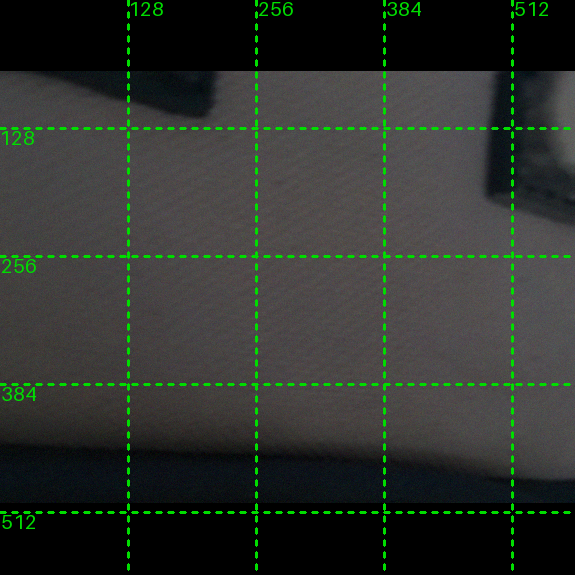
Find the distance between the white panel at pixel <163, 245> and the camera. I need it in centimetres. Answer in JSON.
{"result_cm": 7}

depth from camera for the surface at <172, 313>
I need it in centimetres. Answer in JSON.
{"result_cm": 7}

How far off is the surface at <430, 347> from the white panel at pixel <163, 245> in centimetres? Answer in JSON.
{"result_cm": 3}

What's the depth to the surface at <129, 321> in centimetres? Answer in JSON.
{"result_cm": 7}

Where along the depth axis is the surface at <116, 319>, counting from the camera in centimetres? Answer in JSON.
{"result_cm": 7}

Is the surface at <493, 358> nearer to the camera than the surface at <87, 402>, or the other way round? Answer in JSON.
{"result": "surface at <87, 402>"}

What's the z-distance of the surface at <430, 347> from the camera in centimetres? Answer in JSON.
{"result_cm": 9}

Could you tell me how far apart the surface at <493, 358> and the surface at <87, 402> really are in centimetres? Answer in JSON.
{"result_cm": 4}

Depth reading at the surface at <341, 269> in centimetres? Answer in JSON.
{"result_cm": 8}

